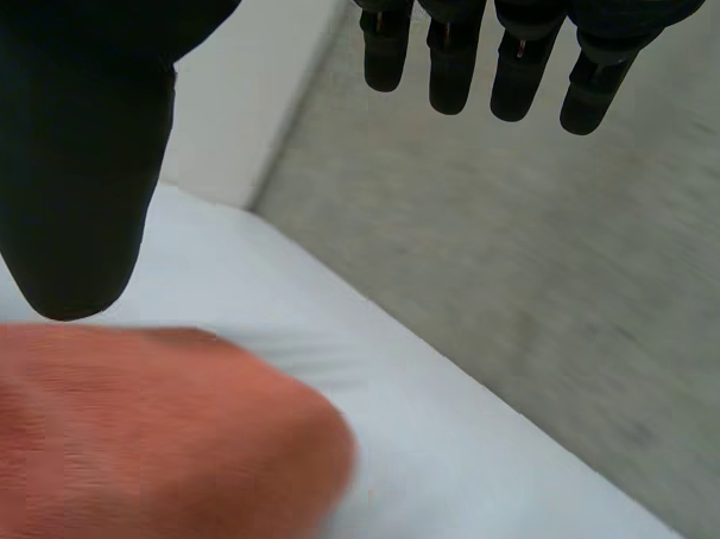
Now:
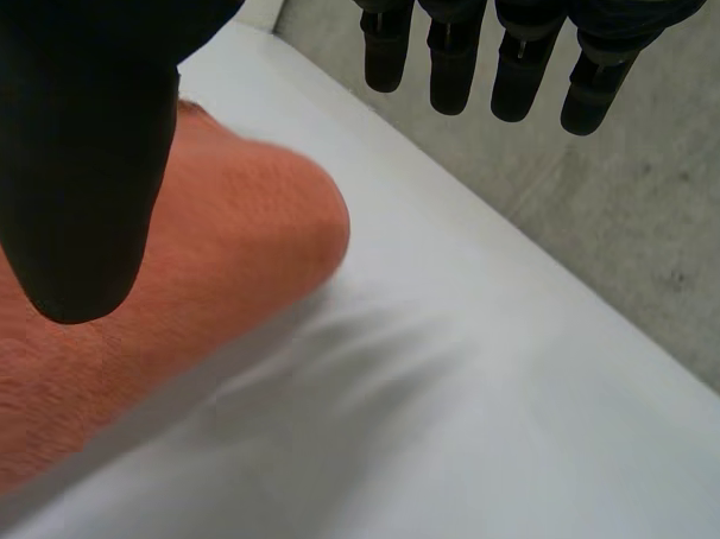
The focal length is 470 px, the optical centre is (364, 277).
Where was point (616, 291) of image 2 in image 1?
[584, 445]
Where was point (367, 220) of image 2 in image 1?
[341, 394]
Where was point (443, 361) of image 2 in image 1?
out of view
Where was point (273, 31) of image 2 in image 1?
[252, 208]
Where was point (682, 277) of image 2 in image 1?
[643, 429]
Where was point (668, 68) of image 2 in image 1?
[594, 244]
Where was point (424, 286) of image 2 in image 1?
[399, 461]
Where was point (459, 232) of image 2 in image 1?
[428, 396]
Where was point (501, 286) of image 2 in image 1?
[473, 452]
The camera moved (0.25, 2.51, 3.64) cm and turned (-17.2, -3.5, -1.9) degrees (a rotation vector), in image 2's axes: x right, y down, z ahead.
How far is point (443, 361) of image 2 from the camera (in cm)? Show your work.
Same point in image 1: out of view, so can't triangulate
Estimated depth ≈ 30.5 cm
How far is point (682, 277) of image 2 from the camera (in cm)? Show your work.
Same point in image 1: (643, 429)
Lens distortion: small
Corrected for the turn = (643, 429) rotated by (17.2, 3.5, 1.9) degrees = (664, 295)
Shift in x = 664 - 682 = -18 px
Pixels from centre = 664 - 364 = 300 px
Depth = (focal length · move right - pixels from centre · move ahead) / shift = (470 · 0.25 - 300 · 3.64) / (-18) = (117.5 - 1092) / (-18) = -974.5 / (-18) = 54.1 cm
